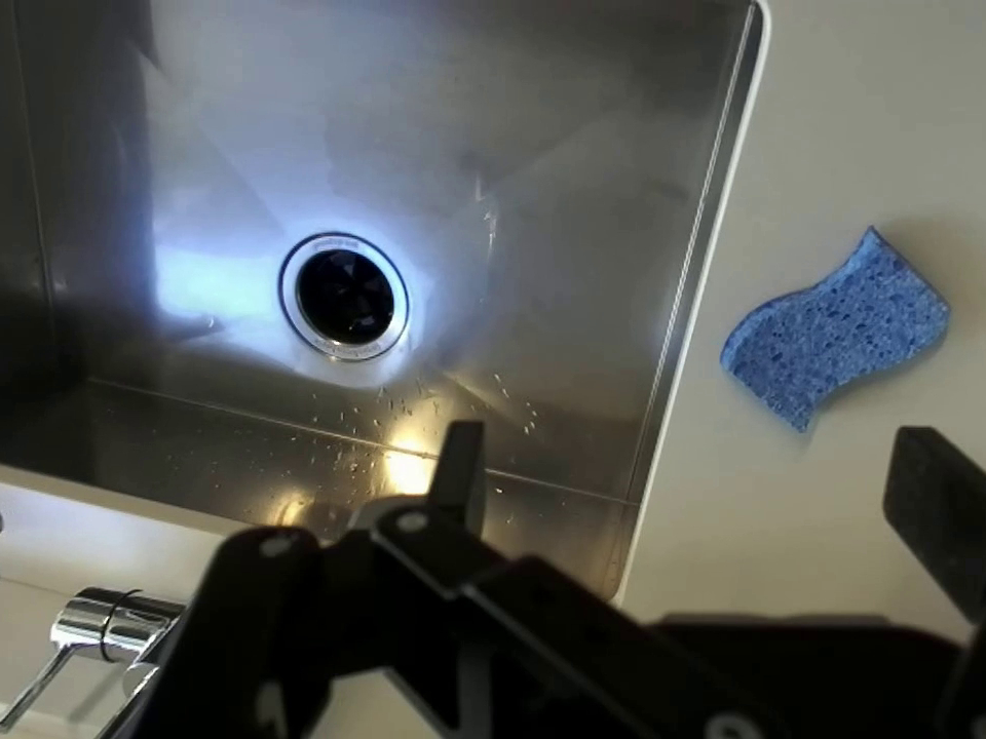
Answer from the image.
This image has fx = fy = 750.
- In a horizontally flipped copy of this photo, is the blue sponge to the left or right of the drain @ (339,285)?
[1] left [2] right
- 1
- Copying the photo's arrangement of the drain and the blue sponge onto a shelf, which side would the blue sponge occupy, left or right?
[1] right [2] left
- 1
